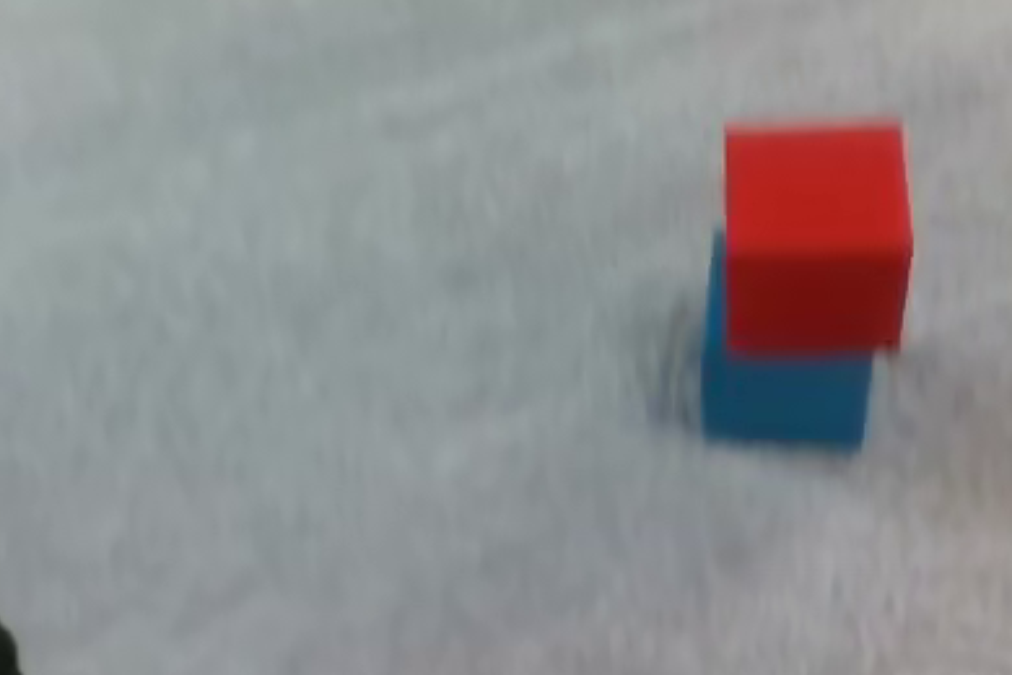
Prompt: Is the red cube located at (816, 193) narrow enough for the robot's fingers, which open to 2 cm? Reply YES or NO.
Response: NO

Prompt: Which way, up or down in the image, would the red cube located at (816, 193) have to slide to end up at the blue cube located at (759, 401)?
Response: down

